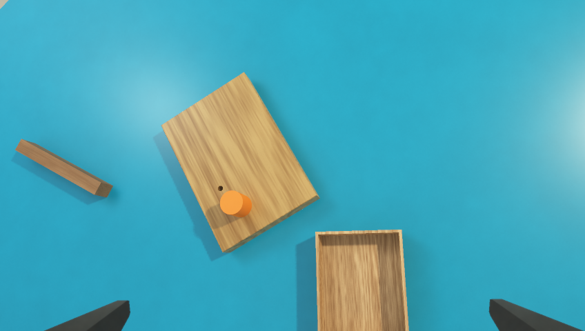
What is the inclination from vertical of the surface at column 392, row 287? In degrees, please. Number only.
90

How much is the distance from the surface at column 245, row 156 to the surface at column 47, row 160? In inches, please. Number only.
8.6

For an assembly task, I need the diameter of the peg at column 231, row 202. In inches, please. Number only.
0.8

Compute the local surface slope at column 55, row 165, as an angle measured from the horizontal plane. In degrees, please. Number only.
0

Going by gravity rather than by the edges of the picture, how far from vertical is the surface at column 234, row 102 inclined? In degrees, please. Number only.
90

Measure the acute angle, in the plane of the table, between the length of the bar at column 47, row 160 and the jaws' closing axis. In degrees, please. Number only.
27

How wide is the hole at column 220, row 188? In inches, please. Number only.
0.2

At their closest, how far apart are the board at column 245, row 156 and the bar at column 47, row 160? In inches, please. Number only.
3.2

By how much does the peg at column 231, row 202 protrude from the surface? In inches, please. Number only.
1.0

